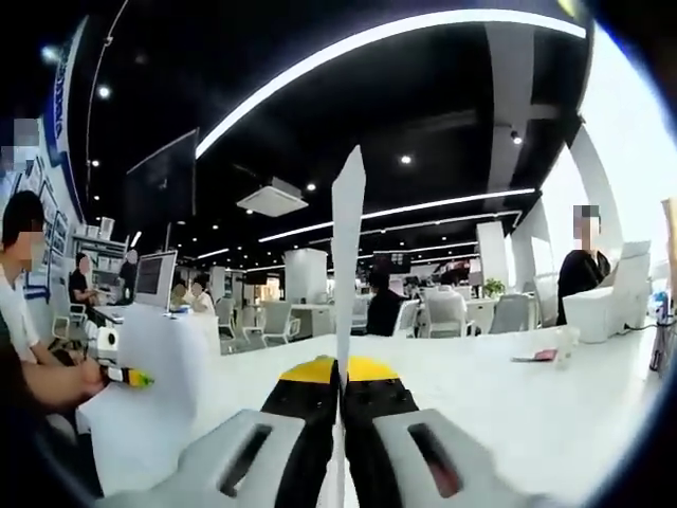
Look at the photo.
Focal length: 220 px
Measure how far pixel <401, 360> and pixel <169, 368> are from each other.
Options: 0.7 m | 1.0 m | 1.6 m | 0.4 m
0.7 m
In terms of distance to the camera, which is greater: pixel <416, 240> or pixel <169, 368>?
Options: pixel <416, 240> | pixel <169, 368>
pixel <416, 240>
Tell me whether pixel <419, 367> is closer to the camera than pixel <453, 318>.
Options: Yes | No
Yes
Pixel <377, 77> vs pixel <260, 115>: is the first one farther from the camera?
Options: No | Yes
No
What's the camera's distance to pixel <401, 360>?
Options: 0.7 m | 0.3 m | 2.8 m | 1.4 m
0.7 m
